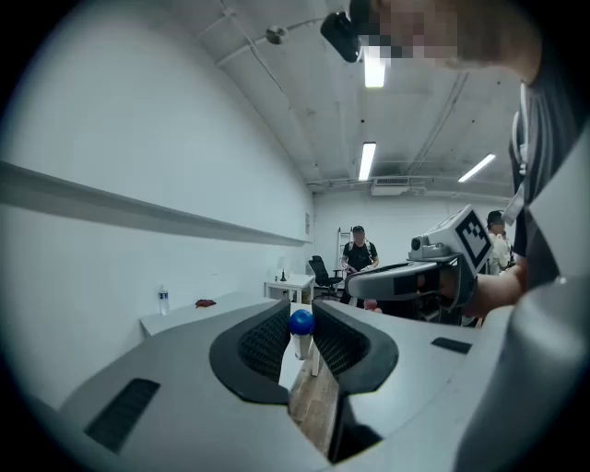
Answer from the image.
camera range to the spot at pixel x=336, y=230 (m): 3.9
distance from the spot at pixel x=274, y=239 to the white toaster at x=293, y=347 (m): Not visible.
